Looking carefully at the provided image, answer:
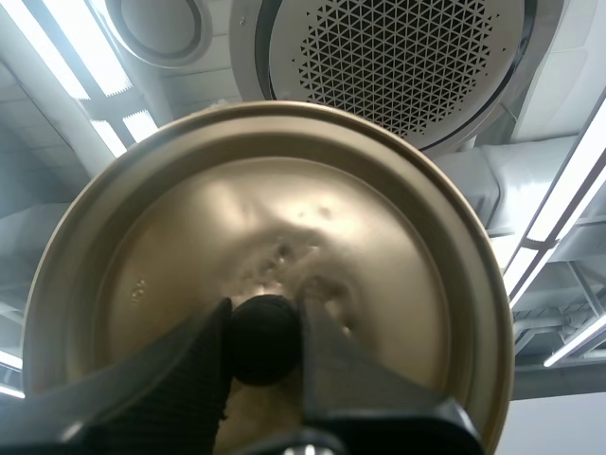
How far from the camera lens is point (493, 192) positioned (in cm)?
199.2

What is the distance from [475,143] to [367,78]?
4.157ft

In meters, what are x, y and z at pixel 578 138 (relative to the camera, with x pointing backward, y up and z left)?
(-1.490, 0.359, -1.097)

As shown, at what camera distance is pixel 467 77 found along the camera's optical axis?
1.15 m

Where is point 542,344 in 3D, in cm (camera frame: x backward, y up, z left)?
(-433.7, -140.4, -276.3)

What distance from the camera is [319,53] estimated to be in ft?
3.51

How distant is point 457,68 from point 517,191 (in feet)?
3.73

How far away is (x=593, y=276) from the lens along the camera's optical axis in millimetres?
3687

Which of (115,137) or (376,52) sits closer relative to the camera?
(376,52)

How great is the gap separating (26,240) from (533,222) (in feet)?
9.40

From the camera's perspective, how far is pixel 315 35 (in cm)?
102.8

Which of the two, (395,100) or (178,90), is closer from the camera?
(395,100)

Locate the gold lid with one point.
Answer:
(380, 246)

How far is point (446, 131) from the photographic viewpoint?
1302 millimetres

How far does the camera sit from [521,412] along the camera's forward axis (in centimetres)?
40.8

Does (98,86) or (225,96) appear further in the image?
(225,96)

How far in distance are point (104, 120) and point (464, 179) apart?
5.698 ft

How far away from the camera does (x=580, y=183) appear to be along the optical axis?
5.288 ft
